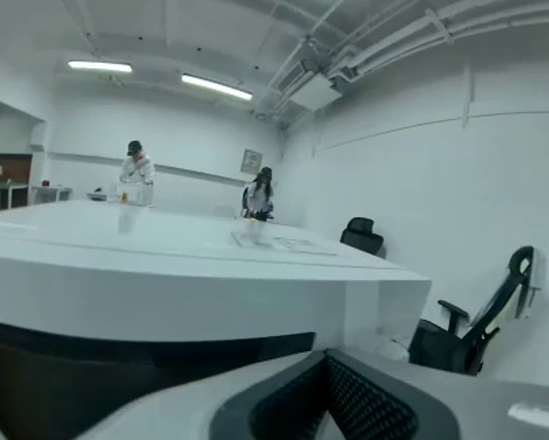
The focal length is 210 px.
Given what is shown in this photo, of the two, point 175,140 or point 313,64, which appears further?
point 175,140

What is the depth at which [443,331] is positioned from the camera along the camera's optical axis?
3.069 feet

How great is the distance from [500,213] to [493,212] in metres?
0.051

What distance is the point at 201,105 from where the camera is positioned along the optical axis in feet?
14.834

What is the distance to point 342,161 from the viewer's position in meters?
2.780

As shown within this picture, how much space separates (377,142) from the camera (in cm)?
218.0

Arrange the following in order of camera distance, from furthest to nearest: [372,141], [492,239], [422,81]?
[372,141], [422,81], [492,239]

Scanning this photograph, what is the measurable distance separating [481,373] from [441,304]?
1.941ft

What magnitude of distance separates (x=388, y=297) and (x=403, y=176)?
2.039 metres

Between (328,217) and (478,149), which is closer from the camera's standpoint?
(478,149)

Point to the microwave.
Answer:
(150, 282)

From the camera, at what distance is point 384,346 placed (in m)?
0.139

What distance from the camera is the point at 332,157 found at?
118.98 inches

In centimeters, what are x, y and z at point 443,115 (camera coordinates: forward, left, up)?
(141.7, -144.8, 102.2)

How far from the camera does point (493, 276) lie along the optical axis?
0.842 metres

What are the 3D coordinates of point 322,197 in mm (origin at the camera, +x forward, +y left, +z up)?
(3058, -718, 351)

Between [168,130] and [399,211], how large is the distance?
189.05 inches

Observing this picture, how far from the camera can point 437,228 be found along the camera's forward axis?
1.327 m
